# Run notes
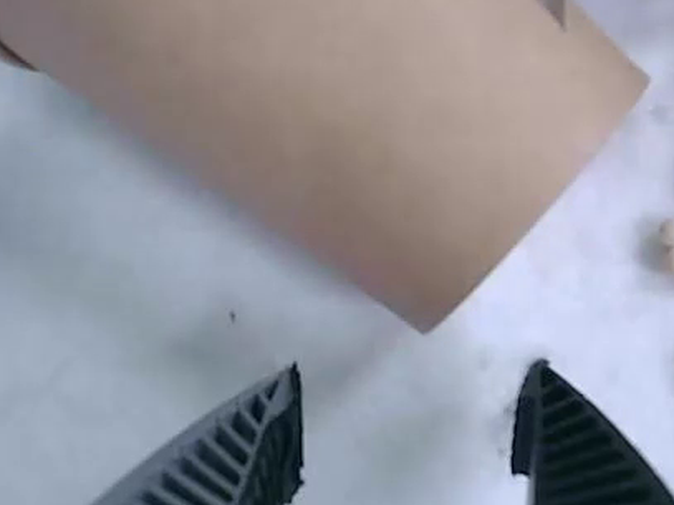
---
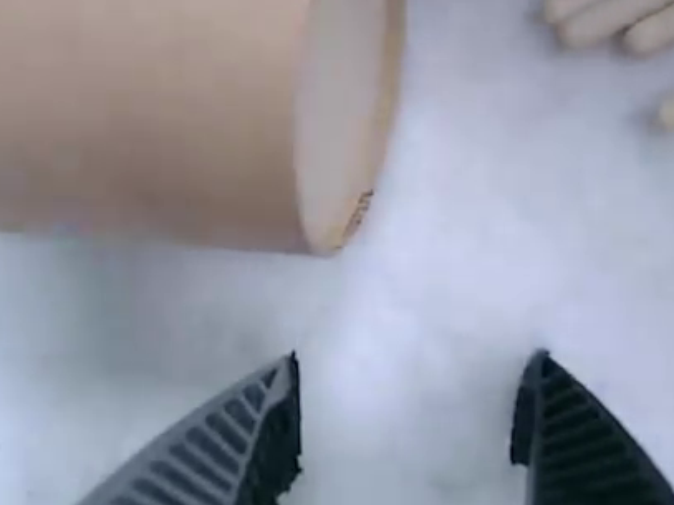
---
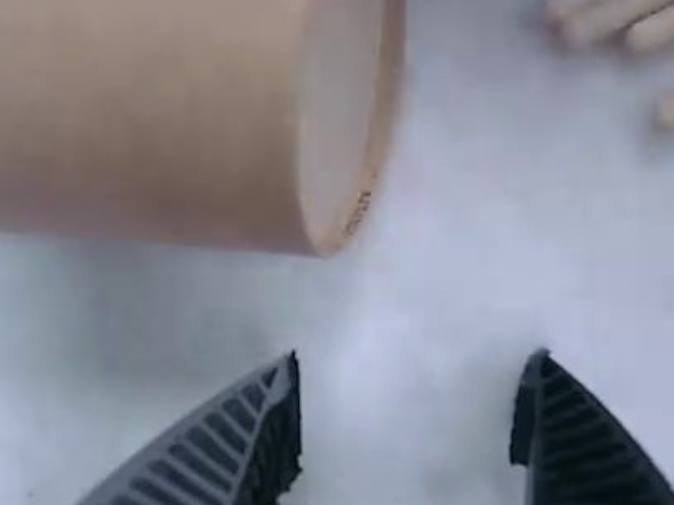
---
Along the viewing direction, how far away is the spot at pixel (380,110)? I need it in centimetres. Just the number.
13.1
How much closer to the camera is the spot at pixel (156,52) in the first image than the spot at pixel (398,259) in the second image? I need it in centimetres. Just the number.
4.4
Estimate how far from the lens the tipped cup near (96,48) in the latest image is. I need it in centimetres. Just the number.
9.4
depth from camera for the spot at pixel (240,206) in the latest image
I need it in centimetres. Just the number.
10.1
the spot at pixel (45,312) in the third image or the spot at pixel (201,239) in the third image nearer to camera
spot at pixel (201,239) in the third image
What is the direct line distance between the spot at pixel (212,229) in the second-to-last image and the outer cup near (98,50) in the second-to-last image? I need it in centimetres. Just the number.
2.8
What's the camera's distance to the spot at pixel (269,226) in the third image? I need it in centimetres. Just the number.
10.3
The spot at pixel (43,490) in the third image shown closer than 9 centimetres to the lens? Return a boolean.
False
